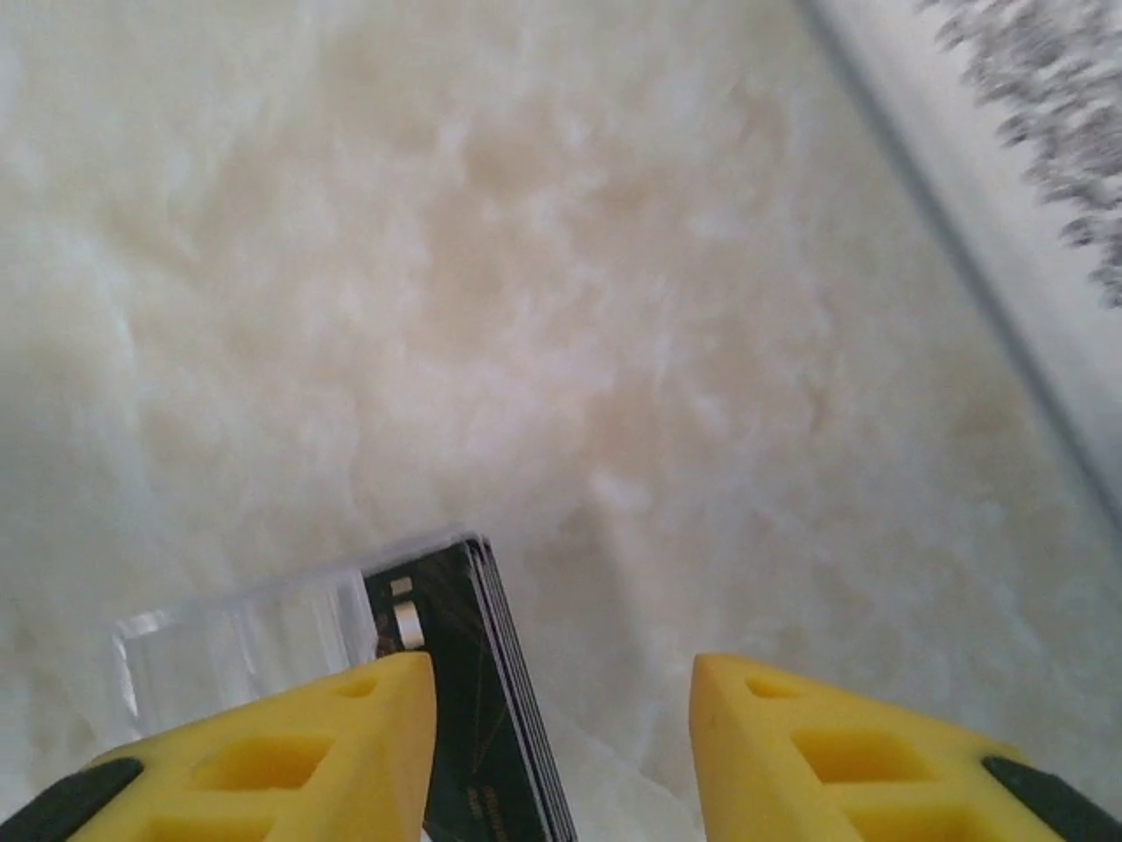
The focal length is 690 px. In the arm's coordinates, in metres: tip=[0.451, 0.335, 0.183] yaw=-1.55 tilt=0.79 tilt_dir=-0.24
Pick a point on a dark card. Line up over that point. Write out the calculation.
Dark card: pixel (465, 702)
Going straight down, the gripper lands at: (468, 667)
Offset right in the picture ≈ 0.000 m
Offset up in the picture ≈ -0.009 m
Picture right, in the arm's axes = (cos(yaw), sin(yaw)) = (cos(-1.55), sin(-1.55)) = (0.021, -1.000)
Picture up, in the arm's axes = (-sin(yaw), cos(yaw)) = (1.000, 0.021)
Move = offset right * picture right + offset up * picture up = 0.000 * (0.021, -1.000) + (-0.009) * (1.000, 0.021) = (-0.009, 0.000) m
New position = tip + move = (0.451, 0.335) + (-0.009, 0.000) = (0.442, 0.335) m
Length of the move = sqrt((-0.009)^2 + 0.000^2) = 0.009 m
Lined up to begin with (within 0.02 m)? 0.009 < 0.02, so yes
